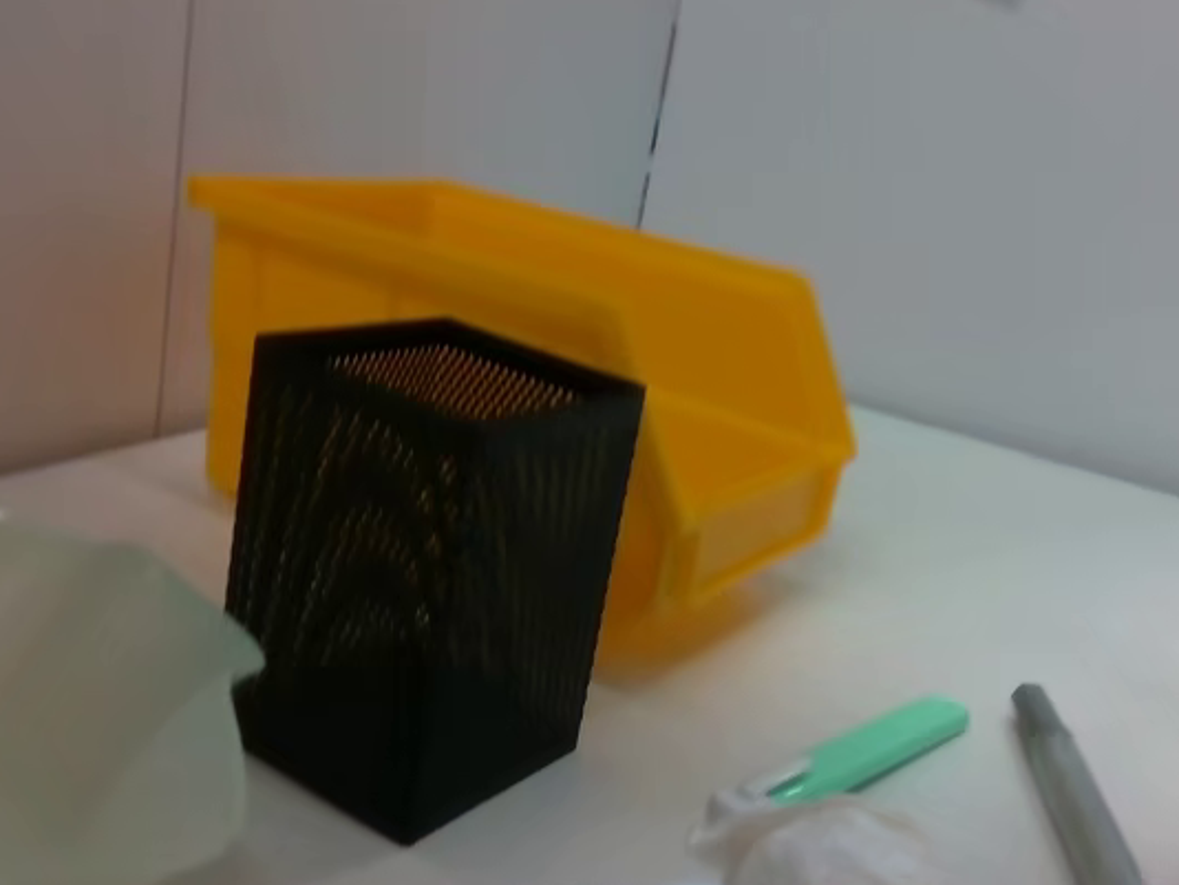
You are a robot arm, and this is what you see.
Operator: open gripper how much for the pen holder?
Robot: 0.096 meters
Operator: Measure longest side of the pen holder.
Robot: Somewhere around 0.135 meters.
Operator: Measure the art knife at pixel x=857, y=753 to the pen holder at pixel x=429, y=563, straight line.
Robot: About 0.152 meters.
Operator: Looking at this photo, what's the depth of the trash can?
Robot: Around 0.520 meters.
